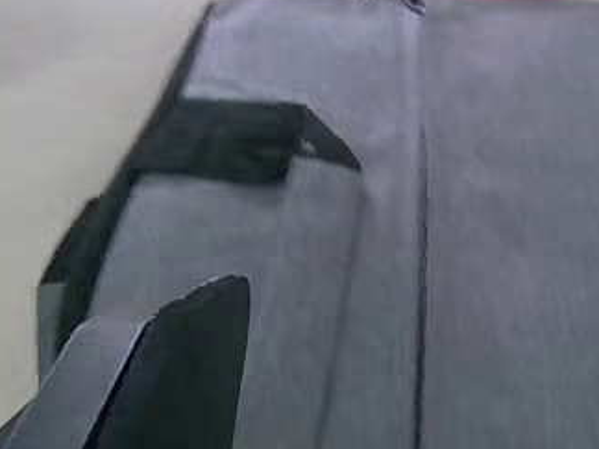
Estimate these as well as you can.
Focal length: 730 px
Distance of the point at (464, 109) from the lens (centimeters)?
25.1 cm.
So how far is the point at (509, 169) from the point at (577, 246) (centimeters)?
3.7 cm.
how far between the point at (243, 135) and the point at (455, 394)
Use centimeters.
10.2 cm.
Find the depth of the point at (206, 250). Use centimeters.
20.3 cm.
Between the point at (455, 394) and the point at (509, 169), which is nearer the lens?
The point at (455, 394).
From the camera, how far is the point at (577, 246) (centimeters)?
20.0 cm.
